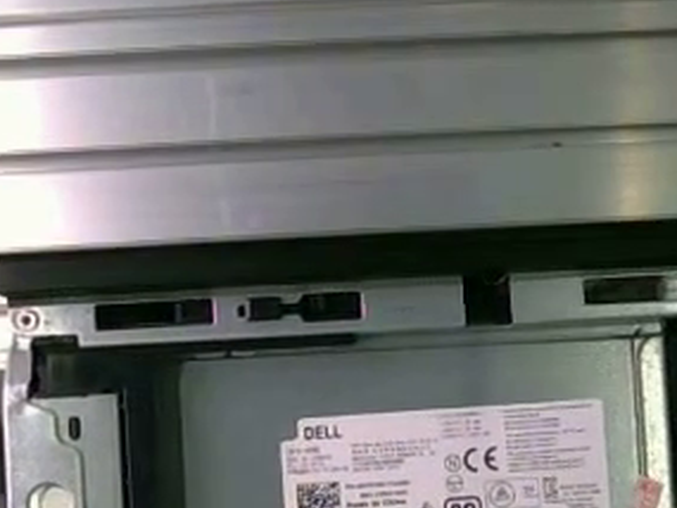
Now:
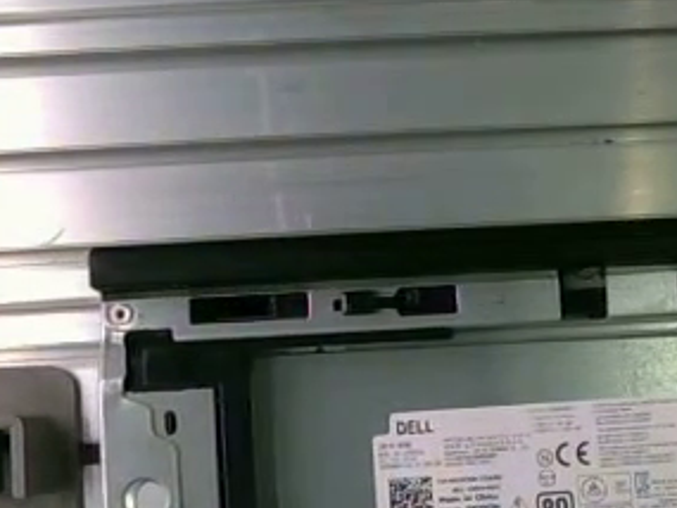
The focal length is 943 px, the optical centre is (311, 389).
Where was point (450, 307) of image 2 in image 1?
[354, 313]
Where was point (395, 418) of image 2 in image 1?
[303, 424]
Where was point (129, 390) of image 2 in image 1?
[33, 396]
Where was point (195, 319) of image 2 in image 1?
[101, 325]
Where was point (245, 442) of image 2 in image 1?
[150, 447]
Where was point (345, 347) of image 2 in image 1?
[253, 353]
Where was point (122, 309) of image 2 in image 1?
[28, 315]
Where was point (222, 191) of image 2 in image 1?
[169, 194]
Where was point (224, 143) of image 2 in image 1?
[171, 147]
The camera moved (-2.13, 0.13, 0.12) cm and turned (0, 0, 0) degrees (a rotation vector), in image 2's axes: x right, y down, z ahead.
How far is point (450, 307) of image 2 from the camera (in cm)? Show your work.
In image 1: (354, 313)
Lens distortion: small
Without the rotation = (354, 313) rotated by (0, 0, 0) degrees = (354, 313)
Parallax in x = 354 − 450 = -96 px
Pixels from centre = 354 − 311 = 43 px
Depth = (focal length × move right − pixels from centre × move ahead) / parallax = (943 × (-2.13) − 43 × 0.12) / (-96) = (-2008.59 − 5.16) / (-96) = -2013.75 / (-96) = 21.0 cm
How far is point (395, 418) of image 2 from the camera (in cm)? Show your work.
In image 1: (303, 424)
Lens distortion: small
Without the rotation = (303, 424) rotated by (0, 0, 0) degrees = (303, 424)
Parallax in x = 303 − 395 = -92 px
Pixels from centre = 303 − 311 = -8 px
Depth = (focal length × move right − pixels from centre × move ahead) / parallax = (943 × (-2.13) − (-8) × 0.12) / (-92) = (-2008.59 − (-0.96)) / (-92) = -2007.63 / (-92) = 21.8 cm
